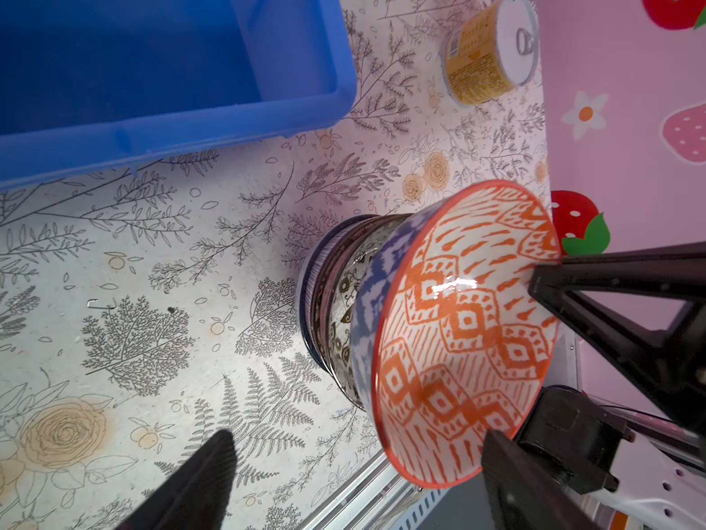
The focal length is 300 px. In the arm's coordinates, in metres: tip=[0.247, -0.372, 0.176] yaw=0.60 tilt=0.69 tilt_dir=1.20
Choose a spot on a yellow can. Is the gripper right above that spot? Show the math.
Yellow can: at (490, 53)
Spot straight below the gripper: (234, 328)
Gap right in the image ≈ 0.217 m
Gap up in the image ≈ 0.223 m
Image right, in the arm's axes = (cos(yaw), sin(yaw)) = (cos(0.60), sin(0.60)) = (0.825, 0.565)
Image up, in the arm's axes = (-sin(yaw), cos(yaw)) = (-0.565, 0.825)
Move = gap right × image right + gap up × image up = 0.217 × (0.825, 0.565) + 0.223 × (-0.565, 0.825) = (0.053, 0.307) m
Goal = tip + move = (0.247, -0.372) + (0.053, 0.307) = (0.300, -0.065) m
Distance to move = √(0.053² + 0.307²) = 0.312 m
Lined up (within 0.02 m)? 0.312 ≥ 0.02, so no
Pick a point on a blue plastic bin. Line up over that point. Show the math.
Blue plastic bin: at (88, 81)
Spot straight below the gripper: (234, 328)
Gap right in the image ≈ -0.073 m
Gap up in the image ≈ 0.145 m
Image right, in the arm's axes = (cos(yaw), sin(yaw)) = (cos(0.60), sin(0.60)) = (0.825, 0.565)
Image up, in the arm's axes = (-sin(yaw), cos(yaw)) = (-0.565, 0.825)
Move = gap right × image right + gap up × image up = -0.073 × (0.825, 0.565) + 0.145 × (-0.565, 0.825) = (-0.142, 0.078) m
Goal = tip + move = (0.247, -0.372) + (-0.142, 0.078) = (0.105, -0.294) m
Distance to move = √((-0.142)² + 0.078²) = 0.162 m
Lined up already (within 0.02 m)? 0.162 ≥ 0.02, so no
